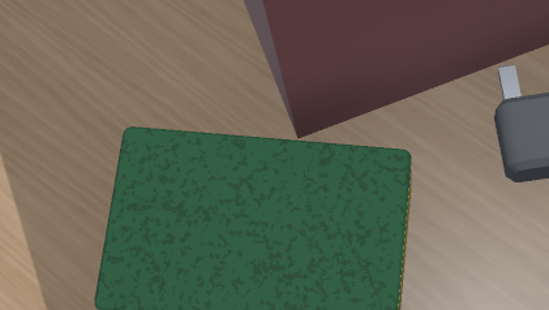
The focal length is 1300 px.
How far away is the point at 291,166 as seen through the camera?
0.460 meters

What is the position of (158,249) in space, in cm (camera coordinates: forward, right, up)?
(45.5, -4.1, -3.3)

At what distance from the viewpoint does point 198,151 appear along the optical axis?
18.29 inches

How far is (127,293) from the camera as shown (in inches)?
17.75

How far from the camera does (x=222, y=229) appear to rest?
455 millimetres

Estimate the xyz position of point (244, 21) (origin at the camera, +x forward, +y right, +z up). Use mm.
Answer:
(521, -12, 54)

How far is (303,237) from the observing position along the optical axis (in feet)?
1.479

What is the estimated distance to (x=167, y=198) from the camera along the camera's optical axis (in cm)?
46.0

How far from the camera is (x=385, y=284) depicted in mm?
443

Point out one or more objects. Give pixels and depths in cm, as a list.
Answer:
- sponge [257, 241]: 45.2 cm

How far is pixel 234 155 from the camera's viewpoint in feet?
1.519
